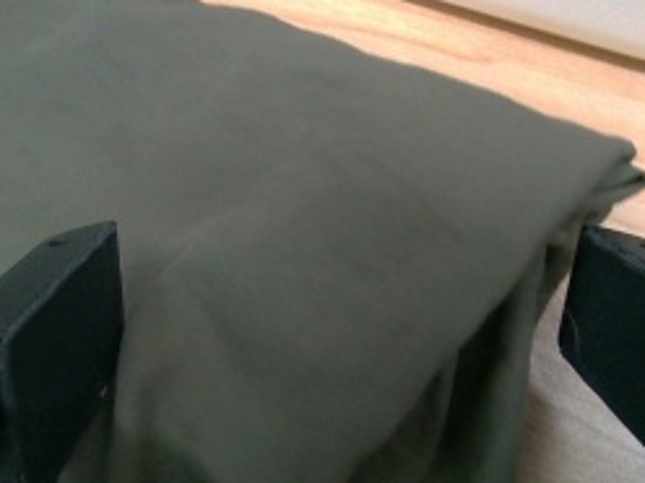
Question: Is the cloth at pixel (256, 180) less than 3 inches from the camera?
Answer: no

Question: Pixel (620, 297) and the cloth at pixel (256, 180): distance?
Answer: 2.5 inches

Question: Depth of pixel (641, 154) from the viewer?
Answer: 5.4 inches

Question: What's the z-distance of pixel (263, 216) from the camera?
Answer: 4.0 inches

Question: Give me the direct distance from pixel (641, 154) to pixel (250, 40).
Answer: 3.9 inches

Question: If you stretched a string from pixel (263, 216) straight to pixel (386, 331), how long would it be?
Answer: 1.2 inches

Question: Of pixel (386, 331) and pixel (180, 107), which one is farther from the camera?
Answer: pixel (180, 107)

